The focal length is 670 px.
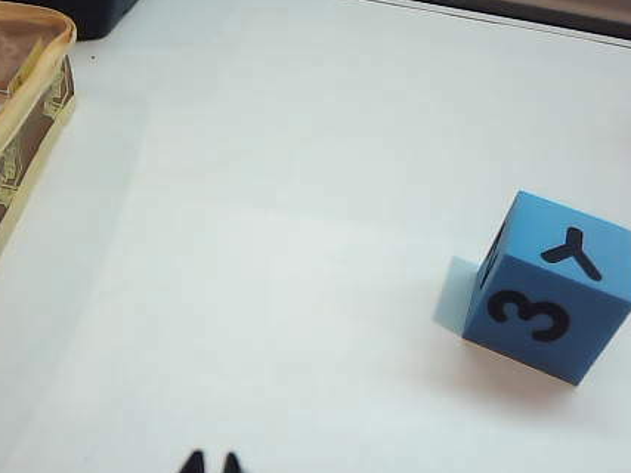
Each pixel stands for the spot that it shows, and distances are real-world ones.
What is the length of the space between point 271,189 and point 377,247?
64 millimetres

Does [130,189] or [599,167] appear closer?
[130,189]

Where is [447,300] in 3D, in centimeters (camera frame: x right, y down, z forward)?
(6.0, 2.9, 31.4)

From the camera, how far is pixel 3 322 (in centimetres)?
25.1

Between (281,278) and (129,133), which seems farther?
(129,133)

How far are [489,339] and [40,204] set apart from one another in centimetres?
21.0

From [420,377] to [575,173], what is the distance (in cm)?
22.0

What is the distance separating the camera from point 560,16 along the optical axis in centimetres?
66.7

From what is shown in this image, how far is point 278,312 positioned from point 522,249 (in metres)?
0.102

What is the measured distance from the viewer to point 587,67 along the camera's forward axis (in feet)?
1.891

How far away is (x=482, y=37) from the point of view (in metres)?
0.583

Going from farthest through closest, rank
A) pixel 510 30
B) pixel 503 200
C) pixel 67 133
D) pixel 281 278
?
1. pixel 510 30
2. pixel 503 200
3. pixel 67 133
4. pixel 281 278

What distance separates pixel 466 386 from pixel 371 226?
9.9 cm

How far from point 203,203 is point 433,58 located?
0.275m

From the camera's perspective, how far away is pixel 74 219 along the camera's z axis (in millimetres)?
302

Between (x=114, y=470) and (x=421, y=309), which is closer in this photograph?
(x=114, y=470)

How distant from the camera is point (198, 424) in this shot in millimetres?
237

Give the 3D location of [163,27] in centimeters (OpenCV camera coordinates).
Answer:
(-11.0, -15.1, 47.4)

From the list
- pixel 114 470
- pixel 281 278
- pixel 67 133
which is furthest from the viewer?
pixel 67 133

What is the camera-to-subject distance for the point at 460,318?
0.308 m

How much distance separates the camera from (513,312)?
28.0 centimetres

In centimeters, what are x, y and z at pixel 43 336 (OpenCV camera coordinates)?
(-10.3, 3.8, 25.1)

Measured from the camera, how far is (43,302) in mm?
263
